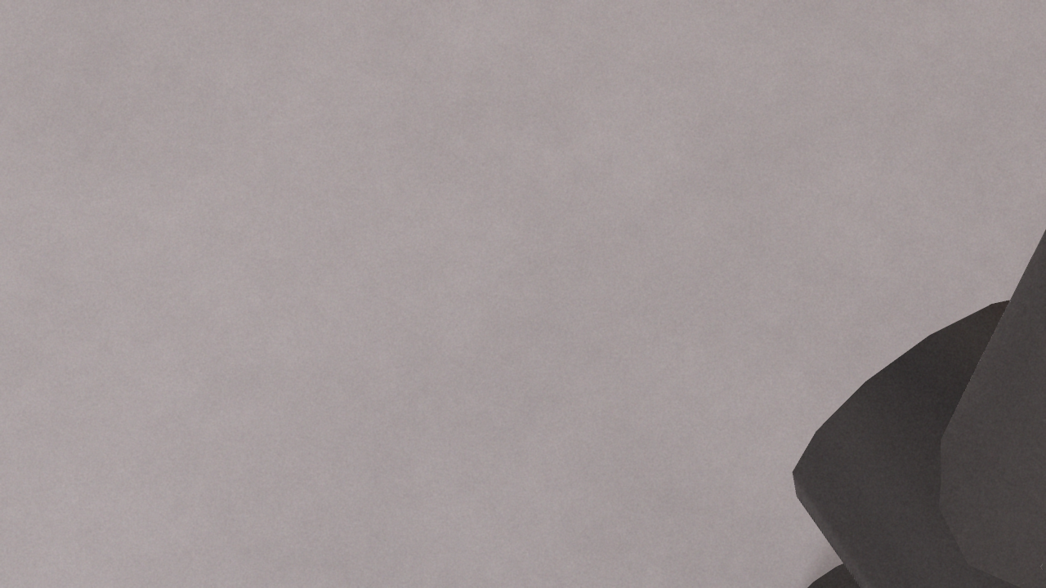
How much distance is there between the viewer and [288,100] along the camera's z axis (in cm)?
72.1

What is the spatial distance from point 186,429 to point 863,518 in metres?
0.30

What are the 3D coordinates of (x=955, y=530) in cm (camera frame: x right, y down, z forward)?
(10.2, 5.6, 40.4)

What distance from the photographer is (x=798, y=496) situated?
1.509ft

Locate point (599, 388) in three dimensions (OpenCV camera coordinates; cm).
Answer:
(2.9, 3.6, 64.5)

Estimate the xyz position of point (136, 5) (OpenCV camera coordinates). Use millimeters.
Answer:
(-169, -126, 750)

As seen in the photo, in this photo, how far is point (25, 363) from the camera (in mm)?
653

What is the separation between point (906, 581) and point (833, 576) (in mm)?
152

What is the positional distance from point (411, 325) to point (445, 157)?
8.2 centimetres

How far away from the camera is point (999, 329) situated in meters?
0.37

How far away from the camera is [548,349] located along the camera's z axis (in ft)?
2.15

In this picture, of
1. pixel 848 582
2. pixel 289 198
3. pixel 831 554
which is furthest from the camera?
pixel 289 198

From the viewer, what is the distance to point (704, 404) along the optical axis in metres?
0.64

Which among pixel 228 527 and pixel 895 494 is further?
pixel 228 527

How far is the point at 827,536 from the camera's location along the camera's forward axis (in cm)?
45.3

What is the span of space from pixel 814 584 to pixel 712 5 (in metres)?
0.29

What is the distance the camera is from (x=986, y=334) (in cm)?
42.1

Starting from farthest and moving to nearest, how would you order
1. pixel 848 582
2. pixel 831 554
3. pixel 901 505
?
1. pixel 831 554
2. pixel 848 582
3. pixel 901 505

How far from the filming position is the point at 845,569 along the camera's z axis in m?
0.57

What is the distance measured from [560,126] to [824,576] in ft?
0.76

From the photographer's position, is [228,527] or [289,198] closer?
[228,527]

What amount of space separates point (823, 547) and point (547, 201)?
180mm
